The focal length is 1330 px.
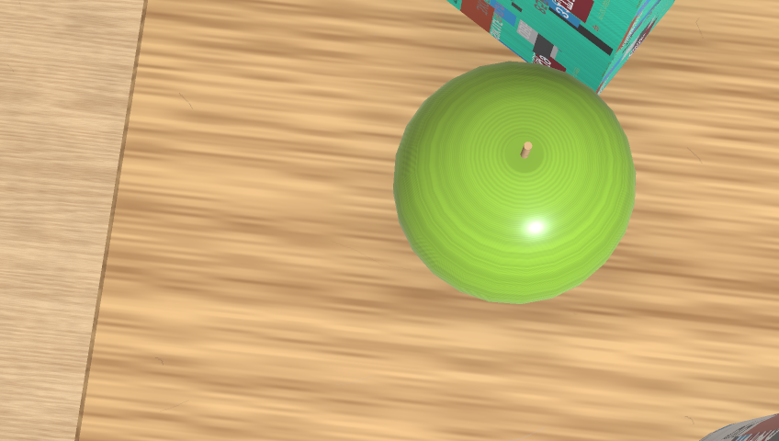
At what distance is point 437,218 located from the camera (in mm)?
415

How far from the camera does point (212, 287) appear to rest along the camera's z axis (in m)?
0.473

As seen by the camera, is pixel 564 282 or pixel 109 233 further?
pixel 109 233

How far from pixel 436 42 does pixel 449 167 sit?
9.4cm

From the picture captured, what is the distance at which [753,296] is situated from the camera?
0.472 metres

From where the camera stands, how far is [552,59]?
1.538ft

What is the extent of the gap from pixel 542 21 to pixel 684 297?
111 millimetres

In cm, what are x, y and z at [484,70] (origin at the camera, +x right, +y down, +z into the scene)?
(3.1, -4.8, 42.9)

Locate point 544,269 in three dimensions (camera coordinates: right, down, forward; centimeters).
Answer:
(4.8, 1.5, 41.5)

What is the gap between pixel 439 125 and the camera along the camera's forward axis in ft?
1.373

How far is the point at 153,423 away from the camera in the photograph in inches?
18.22

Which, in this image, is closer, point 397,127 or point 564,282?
point 564,282

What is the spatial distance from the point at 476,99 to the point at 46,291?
0.930 metres

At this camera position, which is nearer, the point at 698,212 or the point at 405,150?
the point at 405,150

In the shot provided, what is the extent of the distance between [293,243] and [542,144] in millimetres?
111

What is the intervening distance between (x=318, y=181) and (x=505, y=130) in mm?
95

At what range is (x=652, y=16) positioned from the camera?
0.451 meters

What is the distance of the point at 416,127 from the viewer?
0.428 m

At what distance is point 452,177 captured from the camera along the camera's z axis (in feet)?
1.348

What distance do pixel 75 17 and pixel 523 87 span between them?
0.990m

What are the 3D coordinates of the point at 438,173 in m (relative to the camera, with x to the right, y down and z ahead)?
(0.015, -0.015, 0.413)
